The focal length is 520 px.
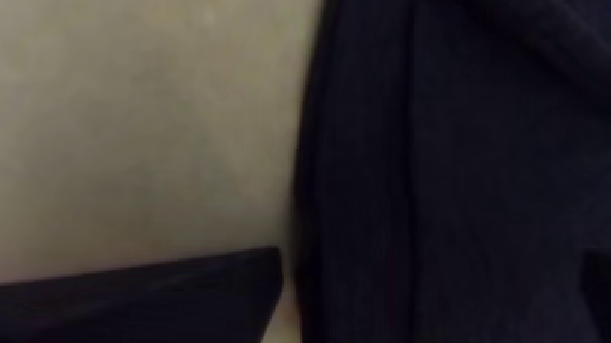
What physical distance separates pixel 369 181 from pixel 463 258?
0.032 meters

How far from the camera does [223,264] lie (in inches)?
3.53

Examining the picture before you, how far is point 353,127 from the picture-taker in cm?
11.9

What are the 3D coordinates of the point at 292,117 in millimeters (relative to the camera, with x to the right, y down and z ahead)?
(-3, -12, 117)

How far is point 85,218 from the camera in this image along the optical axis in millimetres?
104

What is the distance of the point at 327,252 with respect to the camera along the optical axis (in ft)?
0.387

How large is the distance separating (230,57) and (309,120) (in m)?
0.023

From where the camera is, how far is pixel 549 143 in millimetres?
132

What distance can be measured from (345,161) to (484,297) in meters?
0.052

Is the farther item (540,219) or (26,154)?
(540,219)

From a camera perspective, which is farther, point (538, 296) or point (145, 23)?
point (538, 296)

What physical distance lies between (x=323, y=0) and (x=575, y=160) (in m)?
0.087

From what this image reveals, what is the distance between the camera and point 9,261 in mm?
98

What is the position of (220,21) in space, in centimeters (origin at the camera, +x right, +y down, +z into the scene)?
(-2.0, -3.2, 11.0)

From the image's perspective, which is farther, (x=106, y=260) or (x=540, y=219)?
(x=540, y=219)

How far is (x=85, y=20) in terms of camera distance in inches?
3.93

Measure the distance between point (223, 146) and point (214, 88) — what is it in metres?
0.013

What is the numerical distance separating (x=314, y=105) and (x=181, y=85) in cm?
3.1

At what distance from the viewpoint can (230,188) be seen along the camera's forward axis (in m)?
0.114

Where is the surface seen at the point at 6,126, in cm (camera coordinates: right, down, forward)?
(-6.4, -0.8, 9.6)

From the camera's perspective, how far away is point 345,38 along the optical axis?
11.7 centimetres
